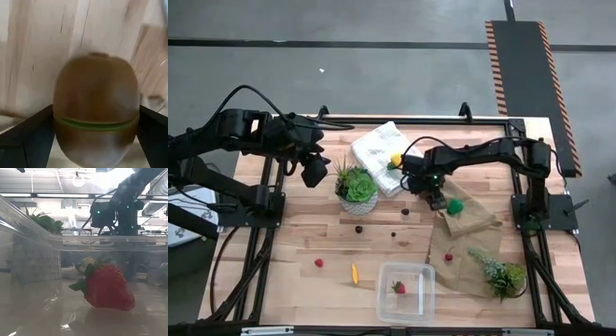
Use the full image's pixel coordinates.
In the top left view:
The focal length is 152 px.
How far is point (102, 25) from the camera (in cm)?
10.1
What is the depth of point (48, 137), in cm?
8.6
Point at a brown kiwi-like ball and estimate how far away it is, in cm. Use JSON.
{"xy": [95, 93], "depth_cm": 7.3}
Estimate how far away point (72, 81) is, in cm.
7.7
